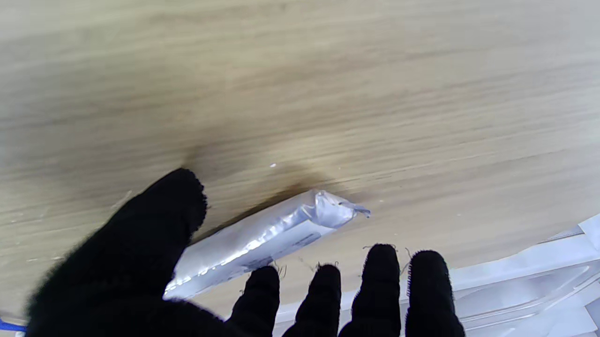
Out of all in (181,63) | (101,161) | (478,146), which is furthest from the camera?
(478,146)

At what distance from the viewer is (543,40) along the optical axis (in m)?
0.084

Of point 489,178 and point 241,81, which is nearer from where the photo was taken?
point 241,81

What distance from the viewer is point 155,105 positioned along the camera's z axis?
7.9 centimetres

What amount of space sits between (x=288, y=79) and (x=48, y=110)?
0.071 metres

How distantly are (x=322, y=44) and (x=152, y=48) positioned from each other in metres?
0.045

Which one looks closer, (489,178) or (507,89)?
(507,89)

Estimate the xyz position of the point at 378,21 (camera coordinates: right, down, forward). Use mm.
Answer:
(23, -43, 69)

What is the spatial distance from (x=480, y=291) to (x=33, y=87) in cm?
66.9

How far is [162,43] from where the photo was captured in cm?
6.4

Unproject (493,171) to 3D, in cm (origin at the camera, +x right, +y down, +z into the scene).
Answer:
(12.6, -0.4, 16.1)

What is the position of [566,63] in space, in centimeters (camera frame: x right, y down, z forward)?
(10.3, -4.3, 9.5)

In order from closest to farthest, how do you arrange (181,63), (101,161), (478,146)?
(181,63), (101,161), (478,146)

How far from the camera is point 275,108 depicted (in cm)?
8.9

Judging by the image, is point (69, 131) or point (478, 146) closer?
point (69, 131)

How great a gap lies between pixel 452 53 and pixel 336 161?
6.0 cm

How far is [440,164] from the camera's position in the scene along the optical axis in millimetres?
142

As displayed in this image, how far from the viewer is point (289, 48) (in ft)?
0.234

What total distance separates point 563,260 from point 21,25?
29.49 inches

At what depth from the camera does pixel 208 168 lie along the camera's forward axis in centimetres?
10.9

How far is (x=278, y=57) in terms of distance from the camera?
0.073 metres

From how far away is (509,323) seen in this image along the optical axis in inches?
19.14

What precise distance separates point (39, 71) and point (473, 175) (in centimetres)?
20.4
